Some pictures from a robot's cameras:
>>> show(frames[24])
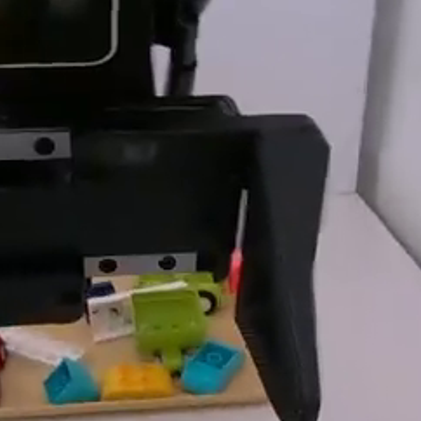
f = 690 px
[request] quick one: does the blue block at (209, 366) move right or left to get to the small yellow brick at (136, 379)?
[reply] Left
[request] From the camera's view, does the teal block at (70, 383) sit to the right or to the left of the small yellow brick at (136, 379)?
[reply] Left
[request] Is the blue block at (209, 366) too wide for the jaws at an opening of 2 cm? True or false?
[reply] True
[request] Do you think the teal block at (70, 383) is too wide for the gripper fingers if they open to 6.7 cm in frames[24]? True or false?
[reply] False
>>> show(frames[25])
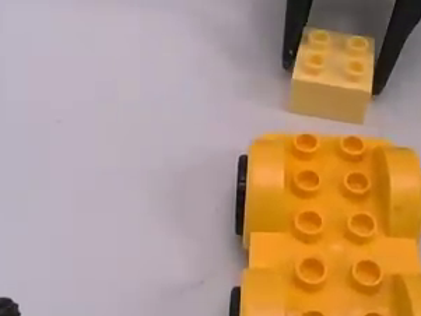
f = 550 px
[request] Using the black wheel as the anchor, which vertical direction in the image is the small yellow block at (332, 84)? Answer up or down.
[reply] Up
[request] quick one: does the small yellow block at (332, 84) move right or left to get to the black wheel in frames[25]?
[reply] Left
